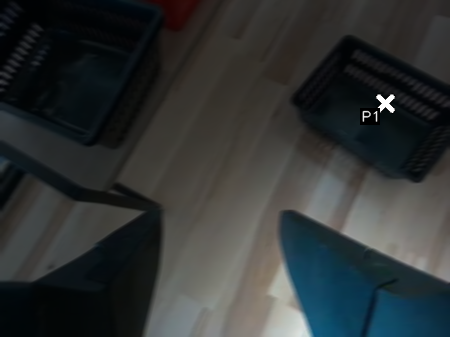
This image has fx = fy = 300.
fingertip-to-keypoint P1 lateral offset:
Right by 223 millimetres.
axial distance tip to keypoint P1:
289 millimetres.
